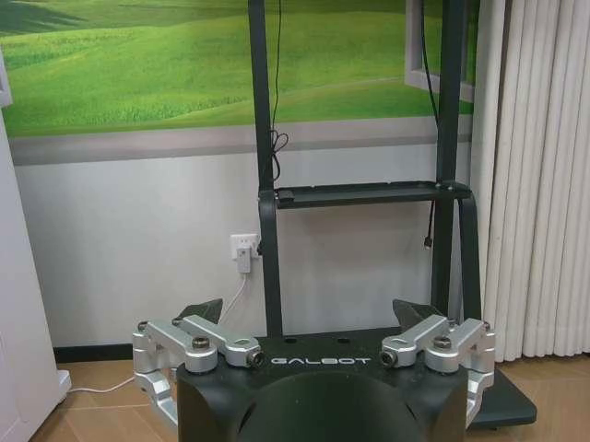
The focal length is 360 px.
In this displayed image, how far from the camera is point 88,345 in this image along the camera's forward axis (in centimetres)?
123.2

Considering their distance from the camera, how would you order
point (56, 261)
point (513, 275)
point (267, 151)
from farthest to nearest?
point (56, 261), point (513, 275), point (267, 151)

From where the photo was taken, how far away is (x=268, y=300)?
0.888 m

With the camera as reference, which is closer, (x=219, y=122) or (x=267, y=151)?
(x=267, y=151)

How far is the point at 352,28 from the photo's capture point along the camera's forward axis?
1018 mm

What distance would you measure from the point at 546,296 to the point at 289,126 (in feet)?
3.039

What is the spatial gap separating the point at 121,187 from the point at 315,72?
2.241 feet

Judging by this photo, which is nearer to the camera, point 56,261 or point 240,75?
point 240,75

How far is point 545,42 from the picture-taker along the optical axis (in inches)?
36.08

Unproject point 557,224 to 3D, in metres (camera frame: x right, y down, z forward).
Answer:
(0.766, -0.004, 1.023)

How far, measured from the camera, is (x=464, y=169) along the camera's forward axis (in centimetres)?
111.5

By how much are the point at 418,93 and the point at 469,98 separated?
15.3cm

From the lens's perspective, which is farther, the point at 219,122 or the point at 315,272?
the point at 315,272

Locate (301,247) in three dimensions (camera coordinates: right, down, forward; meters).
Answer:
(0.038, 0.071, 1.171)

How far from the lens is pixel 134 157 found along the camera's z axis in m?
1.086

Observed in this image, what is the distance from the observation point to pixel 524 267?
1.049m

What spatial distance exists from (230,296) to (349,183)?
1.758 ft

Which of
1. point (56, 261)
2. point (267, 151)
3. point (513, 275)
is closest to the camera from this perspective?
point (267, 151)

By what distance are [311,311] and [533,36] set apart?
100.3cm

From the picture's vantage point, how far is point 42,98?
1.037 meters

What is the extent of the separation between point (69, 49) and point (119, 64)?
141mm

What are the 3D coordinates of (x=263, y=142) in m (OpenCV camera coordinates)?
(-0.071, -0.219, 0.945)

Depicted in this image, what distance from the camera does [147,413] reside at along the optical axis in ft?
3.239
